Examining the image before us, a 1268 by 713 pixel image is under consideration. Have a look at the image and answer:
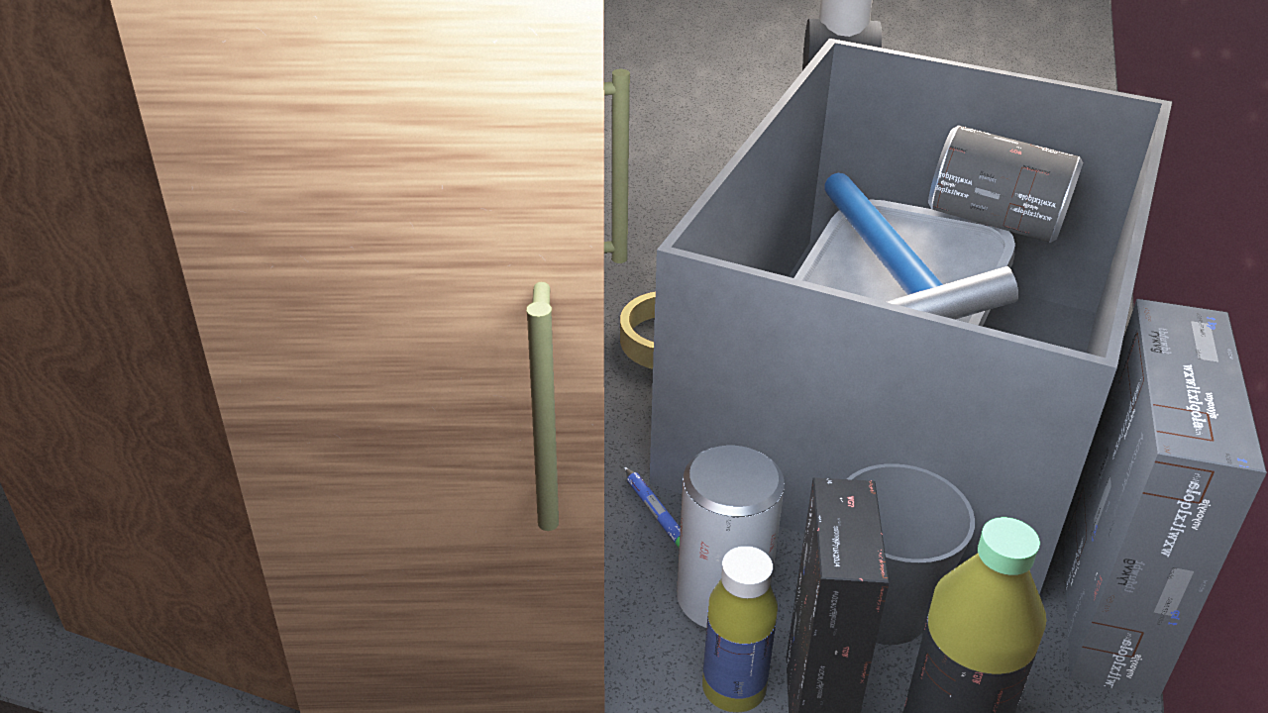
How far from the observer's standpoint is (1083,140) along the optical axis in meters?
1.031

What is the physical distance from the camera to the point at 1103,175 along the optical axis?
104.2cm

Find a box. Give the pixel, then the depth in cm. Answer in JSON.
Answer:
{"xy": [837, 598], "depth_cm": 64.1}

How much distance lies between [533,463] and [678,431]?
0.283 meters

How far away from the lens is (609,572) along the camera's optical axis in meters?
0.857

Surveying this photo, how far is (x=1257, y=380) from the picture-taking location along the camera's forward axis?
2327mm

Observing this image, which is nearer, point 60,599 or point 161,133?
point 161,133

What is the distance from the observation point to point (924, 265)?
889 millimetres

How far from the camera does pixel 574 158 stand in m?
0.506

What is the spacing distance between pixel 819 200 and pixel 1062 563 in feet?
1.497

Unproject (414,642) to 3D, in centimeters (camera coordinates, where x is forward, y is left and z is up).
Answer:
(70.2, 13.1, -17.1)

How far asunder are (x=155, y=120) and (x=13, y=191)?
0.121m

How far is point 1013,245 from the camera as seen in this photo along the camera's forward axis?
3.265 ft

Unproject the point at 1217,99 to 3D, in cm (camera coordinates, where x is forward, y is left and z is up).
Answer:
(333.8, -166.3, 73.2)

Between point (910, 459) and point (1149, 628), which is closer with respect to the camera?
point (1149, 628)

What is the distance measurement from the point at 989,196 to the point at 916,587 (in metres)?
0.369

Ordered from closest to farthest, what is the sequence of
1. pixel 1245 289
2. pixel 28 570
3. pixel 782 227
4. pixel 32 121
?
pixel 32 121, pixel 28 570, pixel 782 227, pixel 1245 289

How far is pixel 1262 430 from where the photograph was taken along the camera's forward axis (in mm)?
2209
